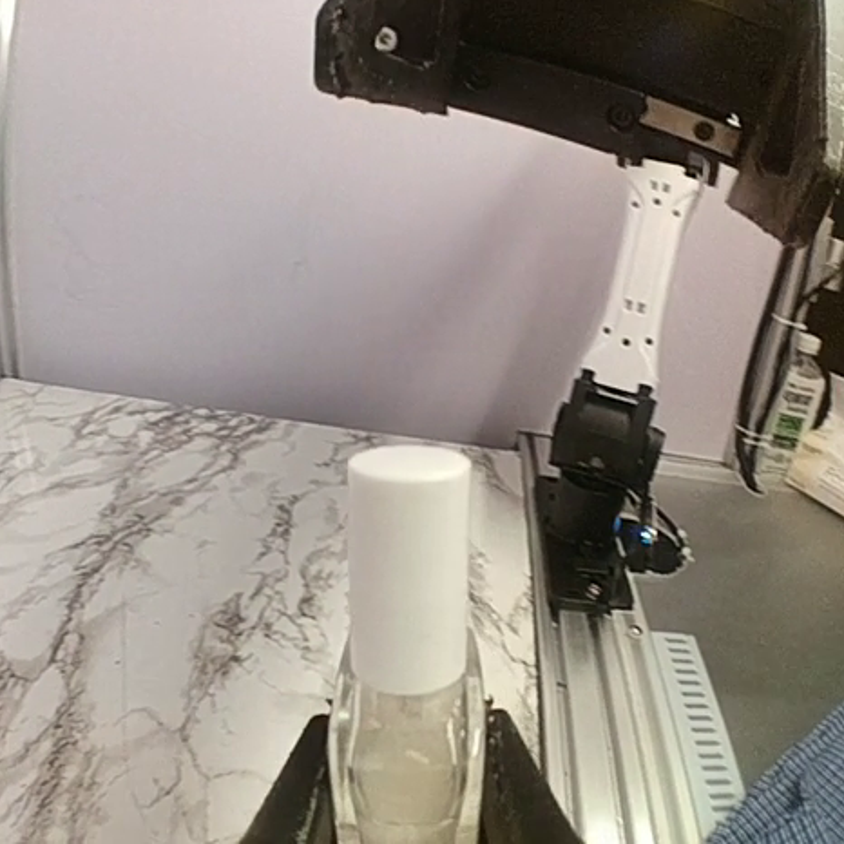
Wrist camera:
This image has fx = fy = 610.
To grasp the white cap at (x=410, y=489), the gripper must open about 0.014 meters.
